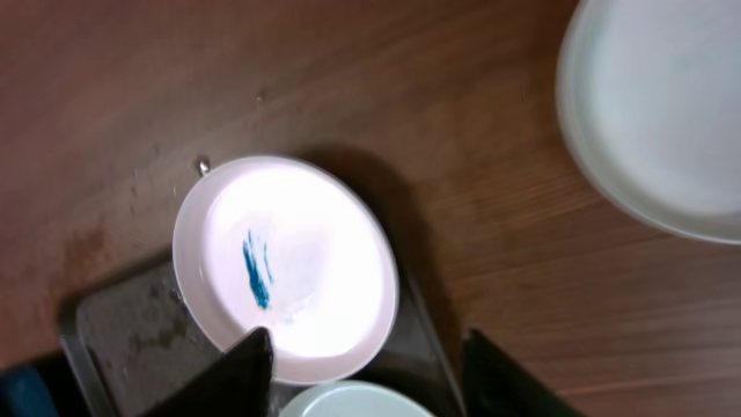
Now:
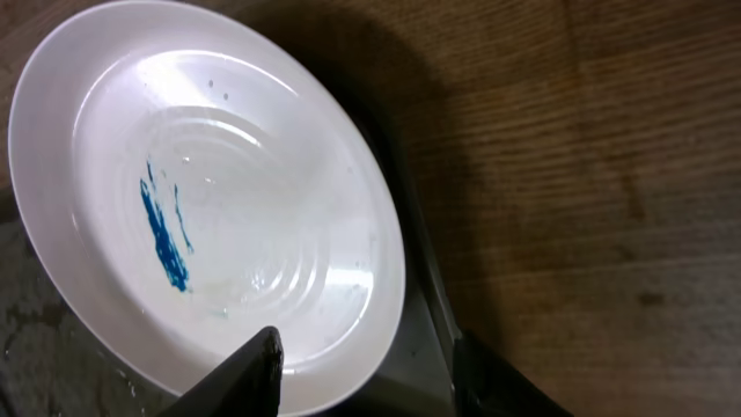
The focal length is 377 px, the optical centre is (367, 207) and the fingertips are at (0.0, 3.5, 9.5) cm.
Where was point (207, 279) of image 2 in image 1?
[282, 297]
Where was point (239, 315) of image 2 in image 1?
[300, 318]
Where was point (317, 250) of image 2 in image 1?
[345, 276]
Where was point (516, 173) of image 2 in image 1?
[449, 226]
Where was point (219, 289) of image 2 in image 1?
[289, 303]
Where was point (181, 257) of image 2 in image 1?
[265, 286]
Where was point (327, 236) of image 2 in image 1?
[349, 268]
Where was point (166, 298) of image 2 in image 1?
[254, 312]
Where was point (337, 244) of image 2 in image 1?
[355, 272]
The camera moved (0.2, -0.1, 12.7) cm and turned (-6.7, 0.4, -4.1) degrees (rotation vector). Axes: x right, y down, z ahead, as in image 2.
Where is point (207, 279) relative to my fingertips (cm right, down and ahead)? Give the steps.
In image 1: (282, 297)
Lens distortion: small
Without the rotation = (282, 297) rotated by (6.7, -0.4, 4.1) degrees = (276, 245)
Parallax in x = 276 - 207 = 69 px
Pixels from centre = 276 - 367 = -91 px
Depth = (focal length * move right - pixels from centre * move ahead) / parallax = (377 * 0.2 - (-91) * 12.7) / 69 = (75.4 - (-1155.7)) / 69 = 1231.1 / 69 = 17.8 cm
Right of the camera = (x - centre x) * depth / focal length = (207 - 367) * 17.8 / 377 = -7.6 cm
Down from the camera = (y - centre y) * depth / focal length = (279 - 207) * 17.8 / 377 = 3.4 cm
From the fingertips = (right, down, depth) - fingertips = (-7.6, 3.4, 17.8) - (0.0, 3.5, 9.5) = (-7.6, -0.1, 8.3) cm
Between the fingers? no
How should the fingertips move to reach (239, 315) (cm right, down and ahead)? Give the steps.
In image 1: (300, 318)
Lens distortion: small
Without the rotation = (300, 318) rotated by (6.7, -0.4, 4.1) degrees = (293, 267)
Parallax in x = 293 - 239 = 54 px
Pixels from centre = 293 - 367 = -74 px
Depth = (focal length * move right - pixels from centre * move ahead) / parallax = (377 * 0.2 - (-74) * 12.7) / 54 = (75.4 - (-939.8)) / 54 = 1015.2 / 54 = 18.8 cm
Right of the camera = (x - centre x) * depth / focal length = (239 - 367) * 18.8 / 377 = -6.4 cm
Down from the camera = (y - centre y) * depth / focal length = (315 - 207) * 18.8 / 377 = 5.4 cm
From the fingertips = (right, down, depth) - fingertips = (-6.4, 5.4, 18.8) - (0.0, 3.5, 9.5) = (-6.4, 1.9, 9.3) cm
Between the fingers? no
